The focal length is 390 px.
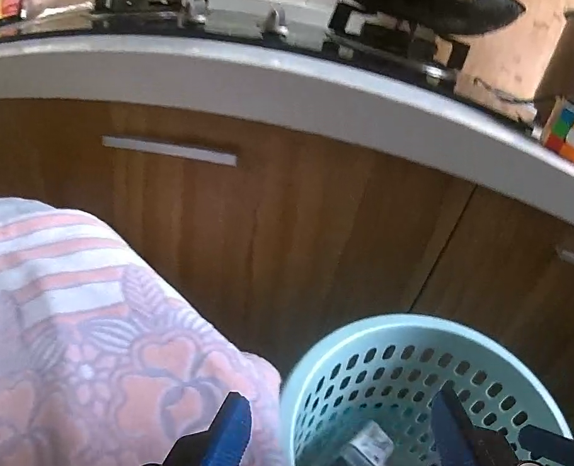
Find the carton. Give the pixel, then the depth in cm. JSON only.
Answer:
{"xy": [353, 462], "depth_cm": 33.2}

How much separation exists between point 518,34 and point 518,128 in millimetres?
492

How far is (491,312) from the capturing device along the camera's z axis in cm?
43.0

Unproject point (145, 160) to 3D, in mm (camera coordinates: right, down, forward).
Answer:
(-145, -78, 376)

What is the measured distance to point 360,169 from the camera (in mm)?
354

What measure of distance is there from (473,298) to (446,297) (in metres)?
0.04

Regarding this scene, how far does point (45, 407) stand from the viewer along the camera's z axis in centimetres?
15.7

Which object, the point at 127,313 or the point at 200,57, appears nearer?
the point at 127,313

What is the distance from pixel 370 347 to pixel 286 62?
0.869 feet

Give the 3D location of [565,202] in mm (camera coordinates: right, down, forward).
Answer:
(273, -43, 315)

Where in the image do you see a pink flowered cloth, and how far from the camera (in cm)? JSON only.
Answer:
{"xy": [103, 363], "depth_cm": 18.6}

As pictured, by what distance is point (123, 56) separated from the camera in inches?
11.96

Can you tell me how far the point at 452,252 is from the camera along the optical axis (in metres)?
0.39

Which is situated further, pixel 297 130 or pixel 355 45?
pixel 355 45

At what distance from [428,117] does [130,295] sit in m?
0.26

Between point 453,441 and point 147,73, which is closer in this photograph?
point 453,441

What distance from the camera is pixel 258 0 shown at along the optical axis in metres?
0.76

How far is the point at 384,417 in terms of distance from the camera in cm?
39.5

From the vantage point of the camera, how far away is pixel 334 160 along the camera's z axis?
353 mm
